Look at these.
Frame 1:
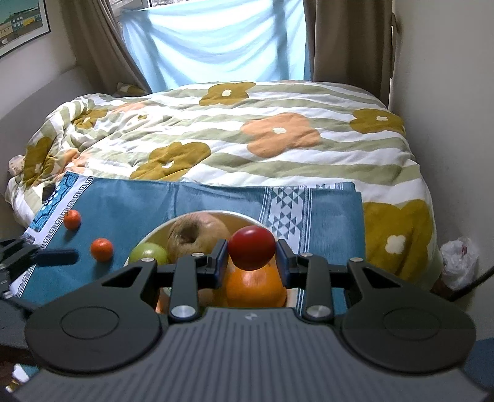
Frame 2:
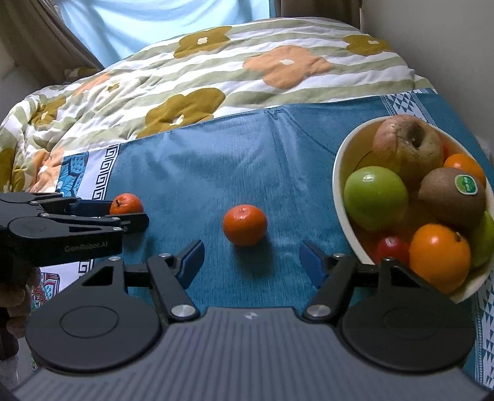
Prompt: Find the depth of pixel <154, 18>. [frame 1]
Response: 118.4 cm.

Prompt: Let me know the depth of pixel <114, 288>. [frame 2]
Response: 6.1 cm.

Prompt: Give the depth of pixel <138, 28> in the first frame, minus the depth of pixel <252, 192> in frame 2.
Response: 100.7 cm.

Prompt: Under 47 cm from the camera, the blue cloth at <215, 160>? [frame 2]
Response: Yes.

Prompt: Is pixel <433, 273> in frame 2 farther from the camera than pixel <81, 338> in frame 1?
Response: Yes.

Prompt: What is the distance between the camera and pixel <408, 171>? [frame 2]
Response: 15.8 cm.

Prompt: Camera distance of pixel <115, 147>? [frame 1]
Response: 93.7 cm.

